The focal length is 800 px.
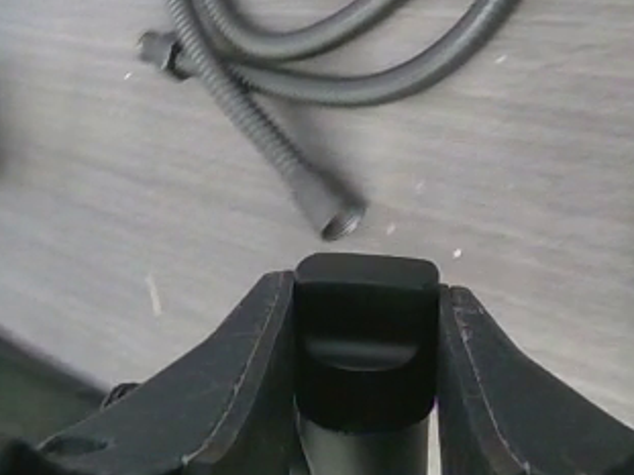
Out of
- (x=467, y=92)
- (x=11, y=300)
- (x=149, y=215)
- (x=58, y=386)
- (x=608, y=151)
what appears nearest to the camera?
(x=58, y=386)

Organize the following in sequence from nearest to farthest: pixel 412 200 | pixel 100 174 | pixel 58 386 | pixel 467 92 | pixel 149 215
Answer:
1. pixel 58 386
2. pixel 467 92
3. pixel 412 200
4. pixel 149 215
5. pixel 100 174

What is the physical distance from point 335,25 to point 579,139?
4.68 inches

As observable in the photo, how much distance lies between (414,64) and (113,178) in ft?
0.740

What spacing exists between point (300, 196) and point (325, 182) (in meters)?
0.012

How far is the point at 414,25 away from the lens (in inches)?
12.72

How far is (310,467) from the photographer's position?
0.140 meters

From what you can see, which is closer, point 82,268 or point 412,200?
point 412,200

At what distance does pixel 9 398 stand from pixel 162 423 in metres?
0.167

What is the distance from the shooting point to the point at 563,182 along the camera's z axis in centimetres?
28.4

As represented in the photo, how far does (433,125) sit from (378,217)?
0.047 m

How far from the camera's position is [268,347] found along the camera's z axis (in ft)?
0.354

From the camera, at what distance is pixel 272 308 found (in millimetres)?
125

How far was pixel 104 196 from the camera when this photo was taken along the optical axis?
47.7 cm

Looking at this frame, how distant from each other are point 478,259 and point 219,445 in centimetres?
24.6

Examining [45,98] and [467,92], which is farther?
[45,98]

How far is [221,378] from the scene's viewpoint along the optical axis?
3.81 inches

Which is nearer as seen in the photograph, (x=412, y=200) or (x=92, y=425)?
(x=92, y=425)

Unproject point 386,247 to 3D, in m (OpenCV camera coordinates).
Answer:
(0.030, 0.004, 0.340)

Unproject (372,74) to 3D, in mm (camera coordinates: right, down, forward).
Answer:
(23, -68, 328)

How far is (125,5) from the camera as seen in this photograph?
457mm

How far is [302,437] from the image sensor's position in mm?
137

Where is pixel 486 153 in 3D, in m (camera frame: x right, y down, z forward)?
(0.066, -0.032, 0.305)
